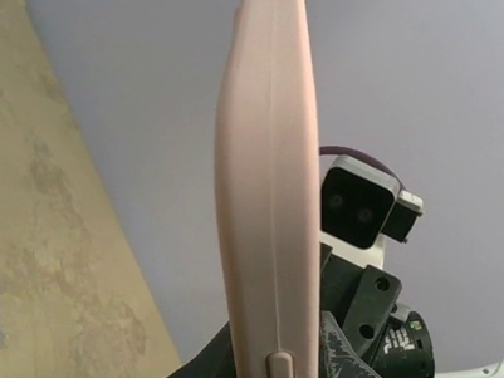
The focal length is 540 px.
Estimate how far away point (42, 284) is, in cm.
53.8
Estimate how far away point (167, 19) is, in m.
0.814
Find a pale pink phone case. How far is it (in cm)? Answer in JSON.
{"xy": [267, 112], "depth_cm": 7.1}
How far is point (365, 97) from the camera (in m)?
0.794
